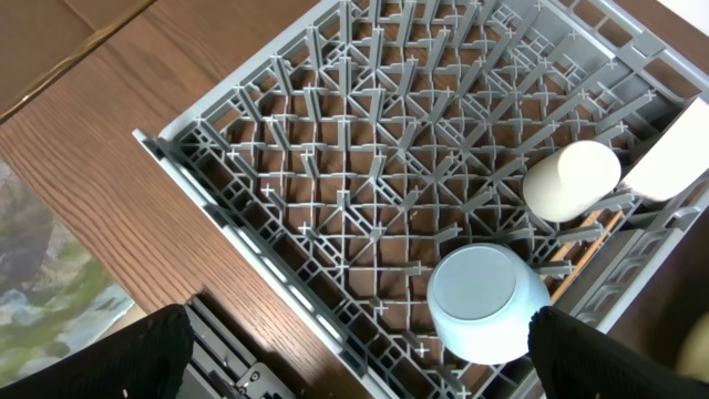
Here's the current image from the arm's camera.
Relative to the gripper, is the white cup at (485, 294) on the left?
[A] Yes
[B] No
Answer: B
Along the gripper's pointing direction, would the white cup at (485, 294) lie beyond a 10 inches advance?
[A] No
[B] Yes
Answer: A
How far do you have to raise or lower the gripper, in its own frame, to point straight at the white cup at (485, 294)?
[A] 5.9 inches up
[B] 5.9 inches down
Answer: B
